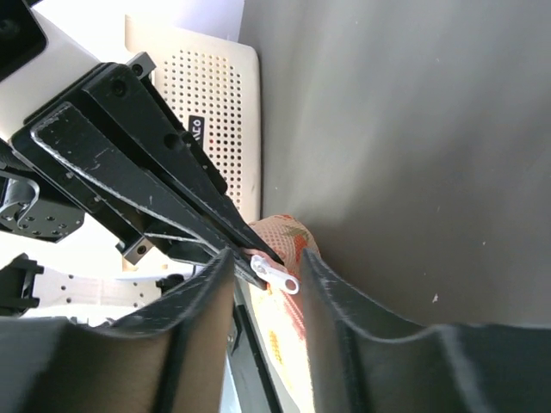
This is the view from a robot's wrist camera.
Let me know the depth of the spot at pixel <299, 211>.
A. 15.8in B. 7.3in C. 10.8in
A. 15.8in
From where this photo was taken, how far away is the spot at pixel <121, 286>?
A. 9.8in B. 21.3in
B. 21.3in
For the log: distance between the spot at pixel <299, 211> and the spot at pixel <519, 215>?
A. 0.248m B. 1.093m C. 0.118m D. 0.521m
A. 0.248m
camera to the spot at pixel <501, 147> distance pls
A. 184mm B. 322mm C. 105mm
A. 184mm
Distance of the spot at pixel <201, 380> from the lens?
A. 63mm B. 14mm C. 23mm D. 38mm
A. 63mm
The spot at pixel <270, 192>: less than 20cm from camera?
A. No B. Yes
A. No
